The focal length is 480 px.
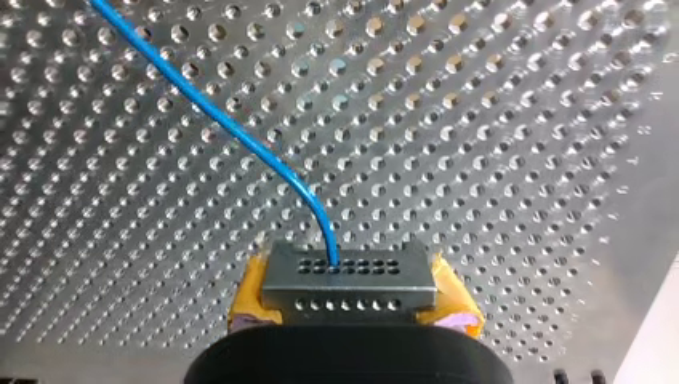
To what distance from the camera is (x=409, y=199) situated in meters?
0.304

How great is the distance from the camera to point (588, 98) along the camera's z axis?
251mm

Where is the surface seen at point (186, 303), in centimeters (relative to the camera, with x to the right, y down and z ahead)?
(-12.5, 7.9, 39.0)

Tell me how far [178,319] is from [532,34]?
336 millimetres

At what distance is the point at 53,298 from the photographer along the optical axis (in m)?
0.403

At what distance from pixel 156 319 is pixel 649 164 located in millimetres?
375

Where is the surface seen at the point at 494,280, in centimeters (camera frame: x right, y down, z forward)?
(10.9, 5.4, 34.6)

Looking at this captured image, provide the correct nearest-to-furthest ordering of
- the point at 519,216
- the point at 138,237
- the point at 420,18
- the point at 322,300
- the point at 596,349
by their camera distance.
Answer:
the point at 322,300, the point at 420,18, the point at 519,216, the point at 138,237, the point at 596,349

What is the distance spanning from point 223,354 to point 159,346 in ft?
1.267

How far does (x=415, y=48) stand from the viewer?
0.799ft

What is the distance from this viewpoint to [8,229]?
354 millimetres

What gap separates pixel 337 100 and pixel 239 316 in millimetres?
168

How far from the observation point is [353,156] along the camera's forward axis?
28.7 centimetres

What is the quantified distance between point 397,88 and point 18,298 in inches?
14.36

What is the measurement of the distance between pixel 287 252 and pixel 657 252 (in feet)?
0.923

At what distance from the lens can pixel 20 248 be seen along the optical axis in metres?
0.366

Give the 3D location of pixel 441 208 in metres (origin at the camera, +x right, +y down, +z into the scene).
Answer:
(0.063, 0.002, 0.306)

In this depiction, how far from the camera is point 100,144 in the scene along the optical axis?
0.299 m

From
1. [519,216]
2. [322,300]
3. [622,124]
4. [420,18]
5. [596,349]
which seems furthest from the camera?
[596,349]

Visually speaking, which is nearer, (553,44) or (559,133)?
(553,44)

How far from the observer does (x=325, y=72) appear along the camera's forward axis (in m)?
0.255

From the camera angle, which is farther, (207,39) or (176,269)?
(176,269)

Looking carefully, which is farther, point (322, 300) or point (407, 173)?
point (407, 173)
